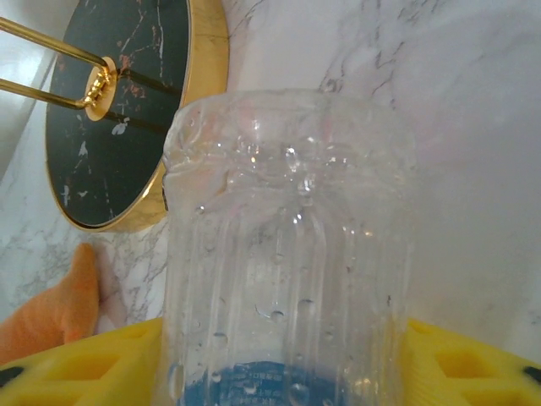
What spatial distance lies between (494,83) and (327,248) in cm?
6.4

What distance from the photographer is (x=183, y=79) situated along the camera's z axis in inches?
5.31

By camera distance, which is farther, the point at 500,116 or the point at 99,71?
the point at 99,71

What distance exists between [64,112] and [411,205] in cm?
21.0

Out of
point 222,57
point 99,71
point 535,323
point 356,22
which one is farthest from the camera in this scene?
point 99,71

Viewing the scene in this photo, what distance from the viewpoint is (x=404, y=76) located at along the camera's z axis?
0.102 m

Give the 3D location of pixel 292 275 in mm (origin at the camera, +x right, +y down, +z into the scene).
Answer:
(5, 15, 74)

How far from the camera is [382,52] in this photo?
0.349ft

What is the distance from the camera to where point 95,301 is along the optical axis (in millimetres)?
189

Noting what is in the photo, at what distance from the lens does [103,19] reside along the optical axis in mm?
182

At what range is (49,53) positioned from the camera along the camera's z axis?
285mm

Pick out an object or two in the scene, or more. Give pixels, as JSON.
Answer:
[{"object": "clear bottle", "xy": [288, 245]}]

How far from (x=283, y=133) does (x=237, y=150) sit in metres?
0.012

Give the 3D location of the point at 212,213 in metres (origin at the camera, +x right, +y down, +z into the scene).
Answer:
(-0.014, 0.002, 0.080)

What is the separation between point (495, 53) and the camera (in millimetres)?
87

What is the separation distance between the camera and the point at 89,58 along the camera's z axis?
16.3cm

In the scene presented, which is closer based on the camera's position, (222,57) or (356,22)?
(356,22)

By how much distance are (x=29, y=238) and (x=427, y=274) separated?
31.5 centimetres
